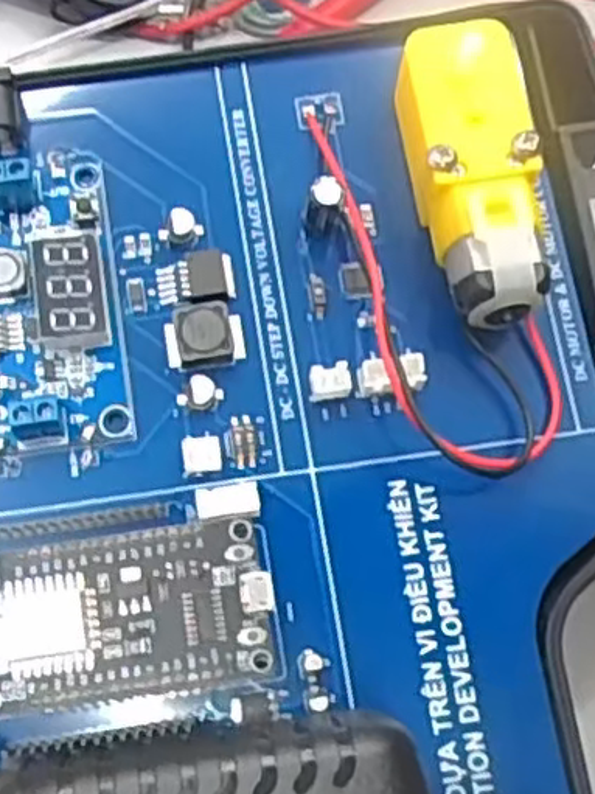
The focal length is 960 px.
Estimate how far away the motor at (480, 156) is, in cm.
20.7
